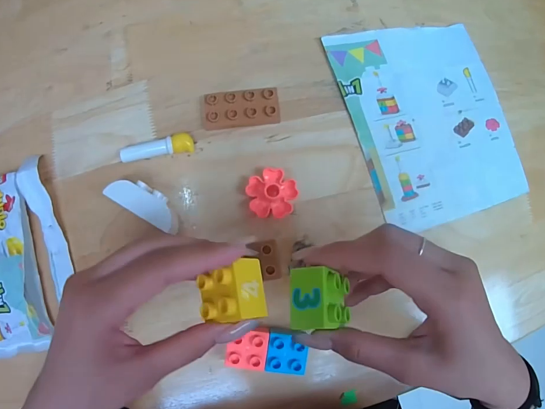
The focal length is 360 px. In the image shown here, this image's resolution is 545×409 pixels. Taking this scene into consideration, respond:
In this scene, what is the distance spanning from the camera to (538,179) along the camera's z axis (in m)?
0.315

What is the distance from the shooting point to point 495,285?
29.7cm

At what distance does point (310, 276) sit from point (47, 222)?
0.246m

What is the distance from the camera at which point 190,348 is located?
171 mm

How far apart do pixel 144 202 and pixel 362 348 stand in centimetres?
18.4

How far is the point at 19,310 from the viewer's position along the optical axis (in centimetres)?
25.0

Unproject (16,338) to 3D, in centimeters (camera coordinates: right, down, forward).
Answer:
(-23.3, 11.6, 24.7)

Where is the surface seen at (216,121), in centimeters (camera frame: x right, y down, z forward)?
(-4.7, -7.0, 29.5)

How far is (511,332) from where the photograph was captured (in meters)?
0.290

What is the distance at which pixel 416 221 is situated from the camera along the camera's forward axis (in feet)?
0.990

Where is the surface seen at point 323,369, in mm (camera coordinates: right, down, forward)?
(44, 138, 278)

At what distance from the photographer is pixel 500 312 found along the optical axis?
0.968ft

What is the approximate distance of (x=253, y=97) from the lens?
0.980 ft

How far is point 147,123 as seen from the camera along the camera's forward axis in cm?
30.0
